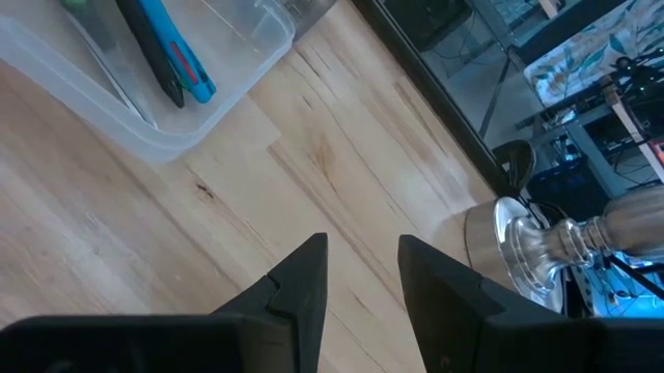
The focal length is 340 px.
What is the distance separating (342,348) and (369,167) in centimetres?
14.3

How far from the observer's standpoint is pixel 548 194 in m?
2.856

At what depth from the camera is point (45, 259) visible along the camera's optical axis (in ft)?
0.425

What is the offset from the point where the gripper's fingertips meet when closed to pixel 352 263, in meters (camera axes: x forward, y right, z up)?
(0.120, 0.002, -0.032)

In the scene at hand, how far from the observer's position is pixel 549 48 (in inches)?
132.34

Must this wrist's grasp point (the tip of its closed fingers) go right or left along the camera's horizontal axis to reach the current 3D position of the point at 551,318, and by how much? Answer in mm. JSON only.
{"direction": "right", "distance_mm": 26}

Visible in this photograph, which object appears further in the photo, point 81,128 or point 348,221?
point 348,221

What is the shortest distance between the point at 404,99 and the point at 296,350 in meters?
0.344

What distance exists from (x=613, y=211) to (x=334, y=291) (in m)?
0.251

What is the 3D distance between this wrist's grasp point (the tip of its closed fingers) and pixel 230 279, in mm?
94

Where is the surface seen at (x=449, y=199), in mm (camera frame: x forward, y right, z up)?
(347, 119, -10)

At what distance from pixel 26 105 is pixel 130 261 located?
0.082m

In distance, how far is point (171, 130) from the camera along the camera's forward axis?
0.590ft

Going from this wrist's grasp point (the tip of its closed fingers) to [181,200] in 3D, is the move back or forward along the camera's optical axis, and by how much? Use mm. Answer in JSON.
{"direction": "forward", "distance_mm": 64}

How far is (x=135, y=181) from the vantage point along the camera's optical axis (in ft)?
0.532

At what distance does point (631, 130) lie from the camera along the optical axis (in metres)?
2.626

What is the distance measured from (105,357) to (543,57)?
4.302 metres

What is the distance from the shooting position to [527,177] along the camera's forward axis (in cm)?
41.5

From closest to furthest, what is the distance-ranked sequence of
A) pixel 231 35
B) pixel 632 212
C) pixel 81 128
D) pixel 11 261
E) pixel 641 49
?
pixel 11 261 < pixel 81 128 < pixel 231 35 < pixel 632 212 < pixel 641 49

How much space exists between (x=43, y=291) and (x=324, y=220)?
0.147m

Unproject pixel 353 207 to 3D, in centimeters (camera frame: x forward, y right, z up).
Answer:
(25.1, 1.4, -1.3)

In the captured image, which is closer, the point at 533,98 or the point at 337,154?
the point at 337,154

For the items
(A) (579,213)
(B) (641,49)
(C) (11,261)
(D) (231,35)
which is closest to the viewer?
(C) (11,261)

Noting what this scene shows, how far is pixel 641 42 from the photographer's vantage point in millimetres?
3079

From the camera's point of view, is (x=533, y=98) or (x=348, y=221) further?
(x=533, y=98)

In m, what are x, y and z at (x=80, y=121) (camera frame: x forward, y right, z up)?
(0.157, -0.119, 0.032)

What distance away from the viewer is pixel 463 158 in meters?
0.403
